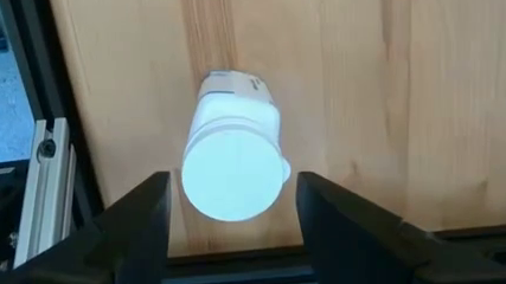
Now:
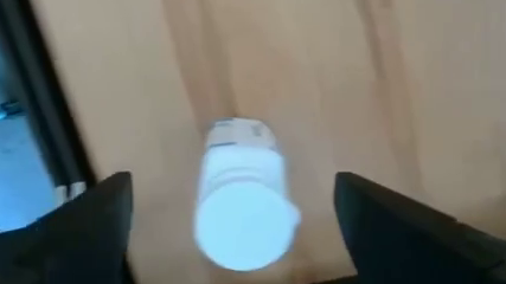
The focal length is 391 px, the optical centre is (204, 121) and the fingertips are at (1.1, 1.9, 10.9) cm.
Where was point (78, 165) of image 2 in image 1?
[63, 101]
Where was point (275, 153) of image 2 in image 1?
[272, 106]
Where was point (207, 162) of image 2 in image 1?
[203, 108]
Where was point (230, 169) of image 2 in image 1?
[225, 117]
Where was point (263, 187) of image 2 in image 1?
[258, 138]
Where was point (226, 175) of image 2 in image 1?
[221, 122]
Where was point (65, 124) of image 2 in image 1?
[54, 60]
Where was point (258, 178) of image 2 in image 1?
[254, 128]
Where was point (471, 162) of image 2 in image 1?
[458, 147]
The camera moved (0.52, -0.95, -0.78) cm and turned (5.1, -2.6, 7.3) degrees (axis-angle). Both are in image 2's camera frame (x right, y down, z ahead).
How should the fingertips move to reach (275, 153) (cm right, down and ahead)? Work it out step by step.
Match in image 1: (272, 106)
Lens distortion: small
Corrected for the turn = (272, 106) rotated by (-5.1, 2.6, -7.3) degrees = (290, 131)
Disparity in y = 131 - 153 = -22 px
Pixels from centre = 131 - 121 = 10 px
Depth = (focal length × move down - pixels from centre × move ahead) / disparity = (391 × (-0.95) - 10 × (-0.78)) / (-22) = (-371.45 - (-7.8)) / (-22) = -363.65 / (-22) = 16.5 cm
Right of the camera = (x - centre x) × depth / focal length = (275 - 204) × 16.5 / 391 = 3.0 cm
Down from the camera = (y - centre y) × depth / focal length = (153 - 121) × 16.5 / 391 = 1.4 cm
Offset = (right, down, depth) - fingertips = (3.0, 1.4, 16.5) - (1.1, 1.9, 10.9) = (1.9, -0.5, 5.6) cm
Would the fingertips close on that exact spot? no
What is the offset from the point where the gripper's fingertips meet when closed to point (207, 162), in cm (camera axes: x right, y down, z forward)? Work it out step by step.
Match in image 1: (203, 108)
Lens distortion: small
Corrected for the turn = (203, 108) rotated by (-5.1, 2.6, -7.3) degrees = (221, 142)
Disparity in y = 142 - 162 = -20 px
Pixels from centre = 142 - 121 = 21 px
Depth = (focal length × move down - pixels from centre × move ahead) / disparity = (391 × (-0.95) - 21 × (-0.78)) / (-20) = (-371.45 - (-16.38)) / (-20) = -355.07 / (-20) = 17.8 cm
Right of the camera = (x - centre x) × depth / focal length = (207 - 204) × 17.8 / 391 = 0.1 cm
Down from the camera = (y - centre y) × depth / focal length = (162 - 121) × 17.8 / 391 = 1.9 cm
Offset = (right, down, depth) - fingertips = (0.1, 1.9, 17.8) - (1.1, 1.9, 10.9) = (-1.0, 0.0, 6.9) cm
Would the fingertips close on that exact spot? no
